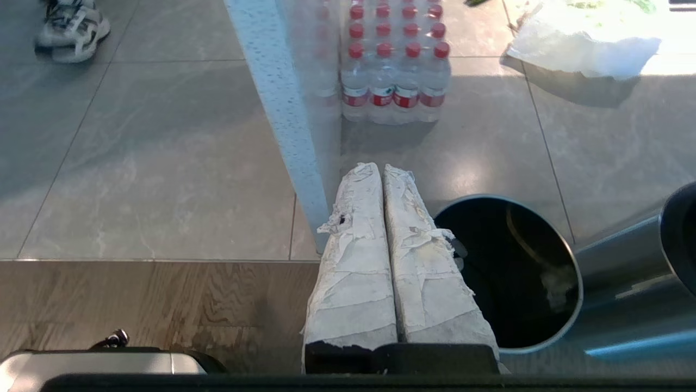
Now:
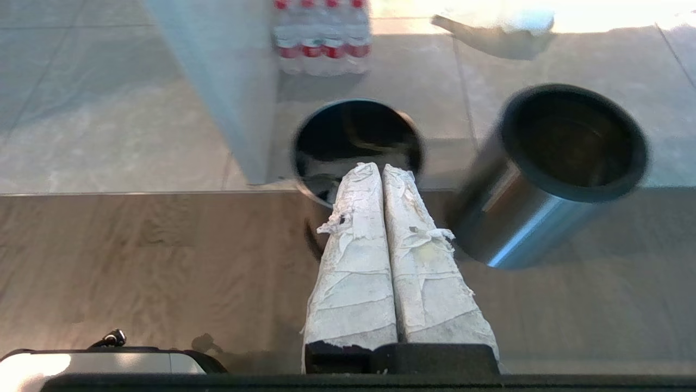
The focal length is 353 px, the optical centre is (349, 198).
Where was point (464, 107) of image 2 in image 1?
[547, 163]
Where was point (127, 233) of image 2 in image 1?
[186, 310]
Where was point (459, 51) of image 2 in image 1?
[535, 97]
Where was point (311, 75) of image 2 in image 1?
[375, 123]
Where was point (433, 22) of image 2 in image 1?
[502, 62]
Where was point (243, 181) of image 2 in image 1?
[311, 248]
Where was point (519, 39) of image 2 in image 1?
[599, 83]
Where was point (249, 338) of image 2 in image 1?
out of view
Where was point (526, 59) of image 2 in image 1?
[609, 106]
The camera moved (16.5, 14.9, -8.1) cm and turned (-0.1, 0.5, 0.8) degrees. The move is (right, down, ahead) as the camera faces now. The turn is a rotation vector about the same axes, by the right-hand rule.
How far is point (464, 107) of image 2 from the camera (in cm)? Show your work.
Same point in image 1: (547, 163)
Lens distortion: small
Corrected for the turn = (547, 163) rotated by (0.1, -0.5, -0.8) degrees = (542, 160)
Parallax in x = 542 − 464 = 78 px
Pixels from centre = 542 − 349 = 193 px
Depth = (focal length × move right − pixels from centre × move ahead) / parallax = (353 × 16.5 − 193 × (-8.1)) / 78 = (5824.5 − (-1563.3)) / 78 = 7387.8 / 78 = 94.7 cm
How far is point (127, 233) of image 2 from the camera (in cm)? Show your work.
Same point in image 1: (186, 310)
Lens distortion: small
Corrected for the turn = (186, 310) rotated by (0.1, -0.5, -0.8) degrees = (184, 312)
Parallax in y = 312 − 233 = 79 px
Pixels from centre = 312 − 198 = 114 px
Depth = (focal length × move down − pixels from centre × move ahead) / parallax = (353 × 14.9 − 114 × (-8.1)) / 79 = (5259.7 − (-923.4)) / 79 = 6183.1 / 79 = 78.3 cm
